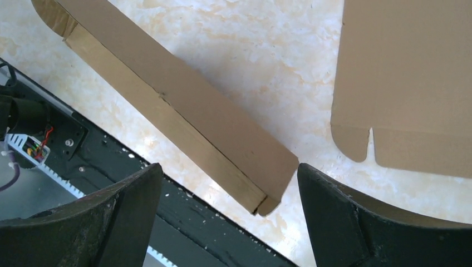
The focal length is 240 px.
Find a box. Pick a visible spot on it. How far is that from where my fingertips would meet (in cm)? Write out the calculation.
Where the fingertips would meet: pixel (229, 168), depth: about 14.9 cm
Box: pixel (241, 157), depth: about 17.0 cm
Ahead = object depth - fingertip depth = 17.0 - 14.9 = 2.1 cm
Right of the fingertips: about 0.8 cm
Down from the fingertips: about -0.5 cm
Total distance = sqrt(ahead^2 + right^2 + down^2) = sqrt(2.1^2 + 0.8^2 + (-0.5)^2) = 2.3 cm
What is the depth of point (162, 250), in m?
0.409
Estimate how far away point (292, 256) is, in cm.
37.9
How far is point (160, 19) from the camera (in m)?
0.422
